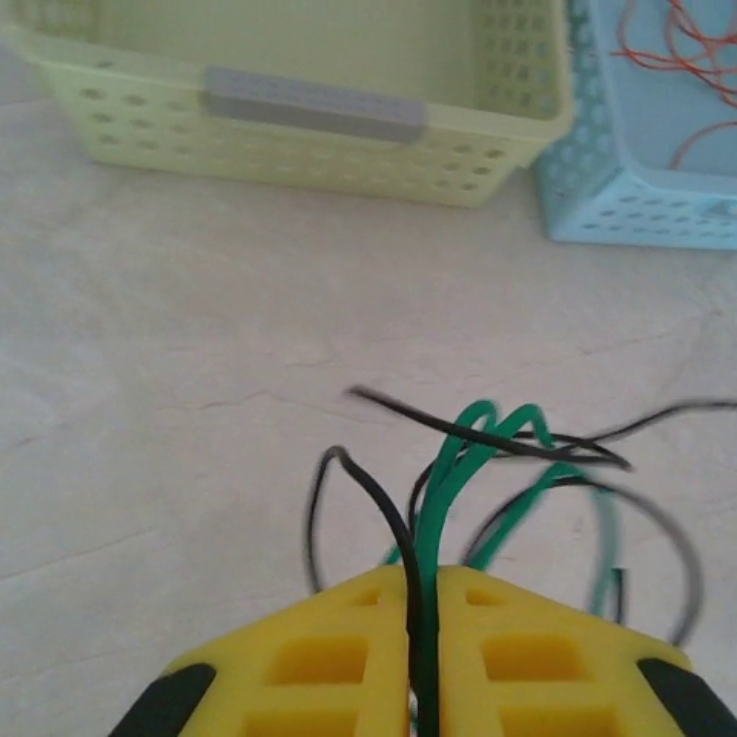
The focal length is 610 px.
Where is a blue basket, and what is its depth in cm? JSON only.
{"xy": [608, 185], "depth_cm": 26.7}
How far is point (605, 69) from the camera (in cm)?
25.9
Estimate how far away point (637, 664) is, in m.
0.062
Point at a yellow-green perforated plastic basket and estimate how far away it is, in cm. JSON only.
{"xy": [387, 99], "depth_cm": 22.4}
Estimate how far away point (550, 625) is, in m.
0.071
